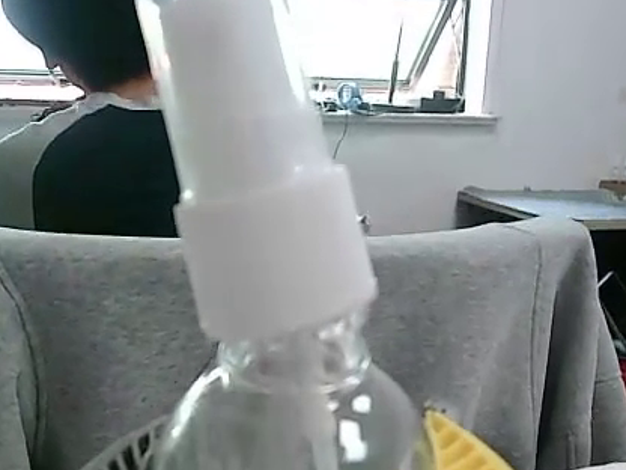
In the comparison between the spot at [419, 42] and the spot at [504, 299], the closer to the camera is the spot at [504, 299].
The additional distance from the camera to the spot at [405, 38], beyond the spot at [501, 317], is 1.97 metres.
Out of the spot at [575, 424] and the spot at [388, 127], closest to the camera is the spot at [575, 424].
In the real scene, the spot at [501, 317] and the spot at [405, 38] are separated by 2.12 metres, point to point.
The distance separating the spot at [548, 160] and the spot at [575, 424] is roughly 2.23 metres.
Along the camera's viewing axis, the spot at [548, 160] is 2.64 metres out.
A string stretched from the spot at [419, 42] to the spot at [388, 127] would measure 0.32 metres.
